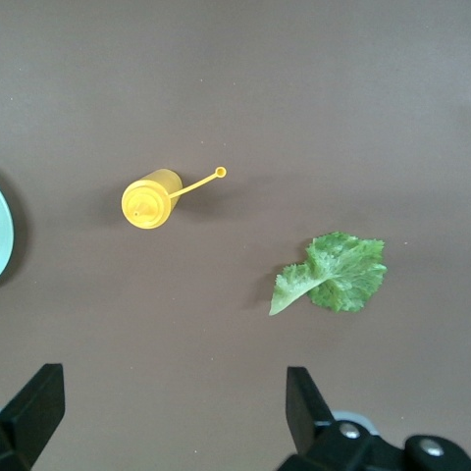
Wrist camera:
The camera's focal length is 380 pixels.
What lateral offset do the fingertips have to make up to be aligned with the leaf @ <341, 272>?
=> Right by 19.6 centimetres
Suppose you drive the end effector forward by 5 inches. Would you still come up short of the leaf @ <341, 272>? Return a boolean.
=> True
